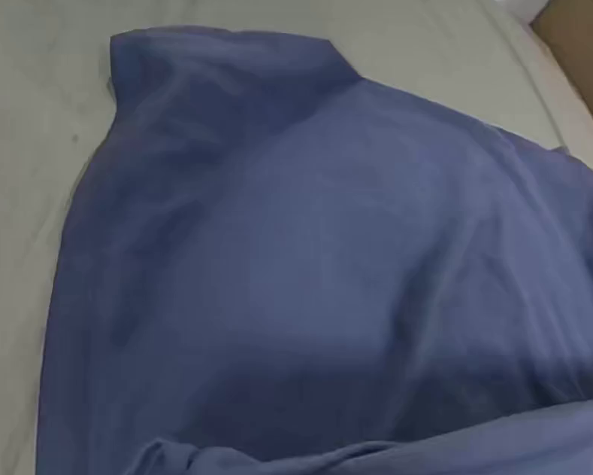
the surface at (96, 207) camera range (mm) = 189
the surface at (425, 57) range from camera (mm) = 449
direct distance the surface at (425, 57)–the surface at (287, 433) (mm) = 421
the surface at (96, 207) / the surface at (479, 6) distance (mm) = 896
